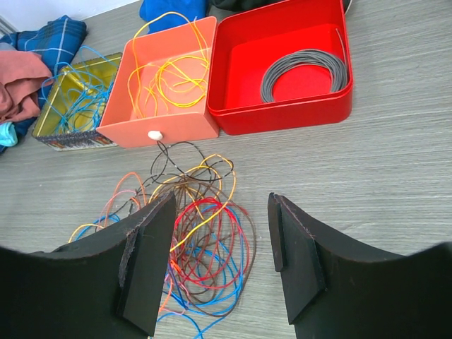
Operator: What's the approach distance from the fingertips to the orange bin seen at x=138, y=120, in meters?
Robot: 0.224m
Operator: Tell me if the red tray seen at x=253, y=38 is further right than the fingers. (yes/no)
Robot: yes
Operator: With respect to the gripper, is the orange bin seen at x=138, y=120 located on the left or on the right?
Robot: left
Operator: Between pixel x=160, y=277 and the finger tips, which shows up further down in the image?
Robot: pixel x=160, y=277
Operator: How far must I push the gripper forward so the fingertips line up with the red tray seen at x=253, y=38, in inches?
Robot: 15.2in
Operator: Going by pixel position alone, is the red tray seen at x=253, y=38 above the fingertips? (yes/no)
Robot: yes
